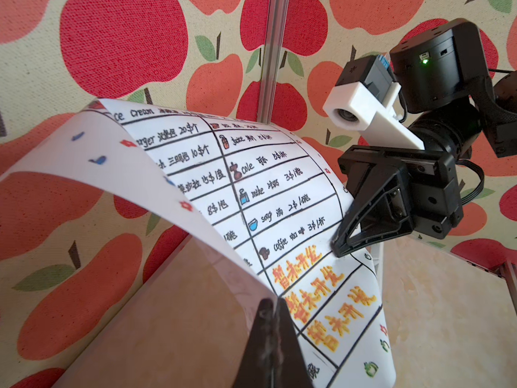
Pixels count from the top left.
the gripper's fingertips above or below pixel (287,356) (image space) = above
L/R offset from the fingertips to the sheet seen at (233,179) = 2.4 centimeters left
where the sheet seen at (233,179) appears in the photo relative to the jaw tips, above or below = above
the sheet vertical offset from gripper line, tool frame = 1.2 centimeters up
